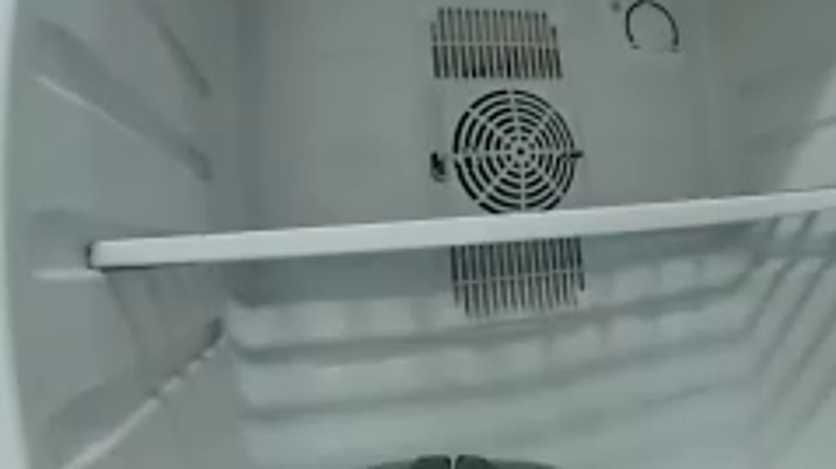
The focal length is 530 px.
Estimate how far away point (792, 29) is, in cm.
29.8
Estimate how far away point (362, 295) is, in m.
0.297
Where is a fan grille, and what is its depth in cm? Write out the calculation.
Location: (519, 155)
Edge pixels: (452, 150), (578, 150)
Apparent span = 578 − 452 = 126 px
Real span ≈ 8.2 cm
Distance = focal length × real span / apparent span = 530 × 8.2 / 126 = 34.5 cm
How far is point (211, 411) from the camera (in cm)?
21.3
